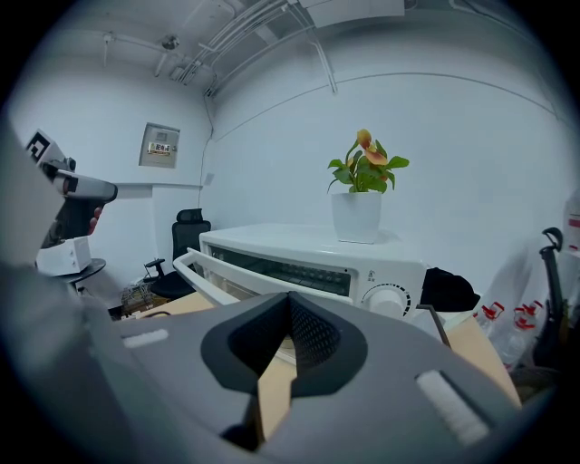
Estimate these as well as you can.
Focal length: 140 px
Estimate depth: pixel (179, 287). Give it in centimetres. Digits only. 100.4
Based on this photo, what's the distance between pixel (333, 127) and pixel (206, 191) in centimetres? Digits only. 171.6
How much distance lies between pixel (179, 224) and pixel (179, 287), point to point in centimetres? Digits only. 74.1
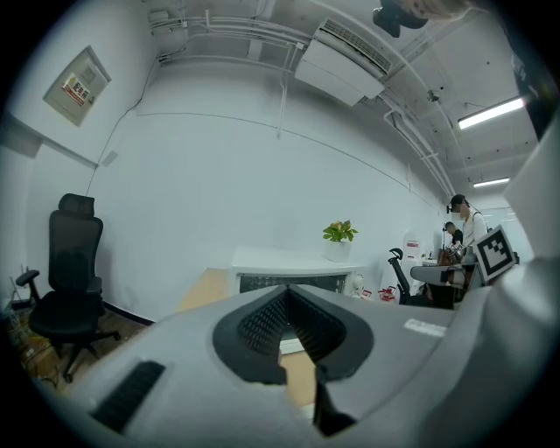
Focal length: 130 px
Estimate depth: pixel (373, 283). Give it in centimetres. Digits only. 151.0
Based on this photo, what's the distance between pixel (391, 269) and pixel (339, 251) in centimetres? Digits only. 206.5
How much distance lies between pixel (367, 265) and pixel (393, 139), point to point in centimetres? Digits only. 243.9
